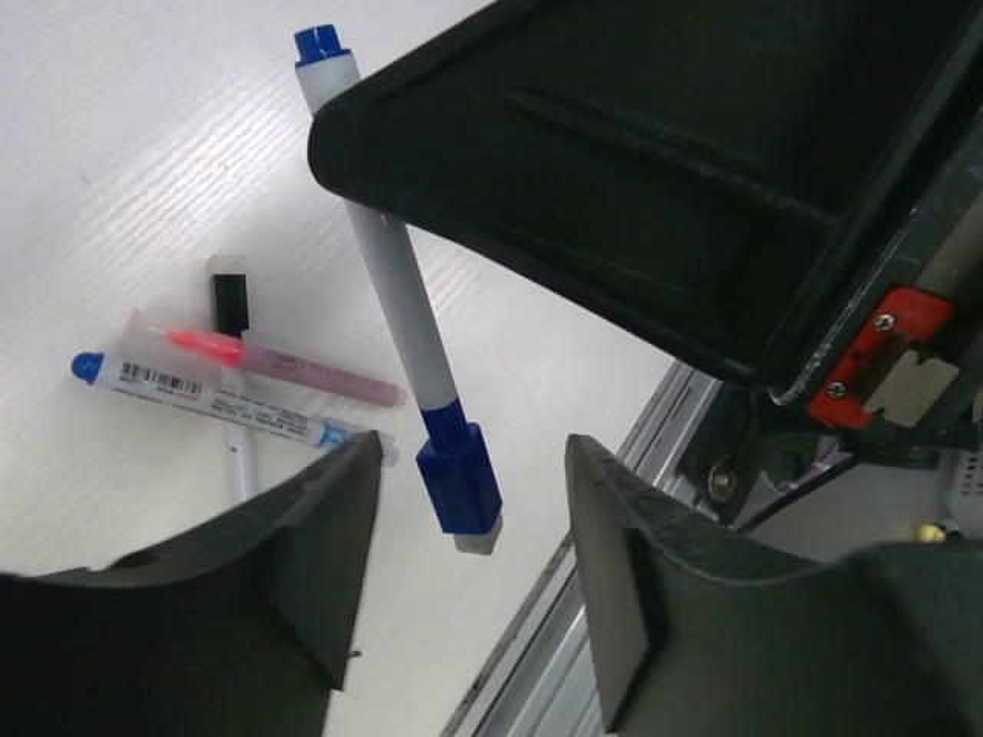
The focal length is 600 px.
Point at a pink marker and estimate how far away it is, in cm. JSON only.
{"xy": [231, 352], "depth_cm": 23.0}
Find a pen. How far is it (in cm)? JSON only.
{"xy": [100, 369], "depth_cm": 20.0}
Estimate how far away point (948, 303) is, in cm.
7.0
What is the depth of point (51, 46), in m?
0.212
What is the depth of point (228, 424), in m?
0.243
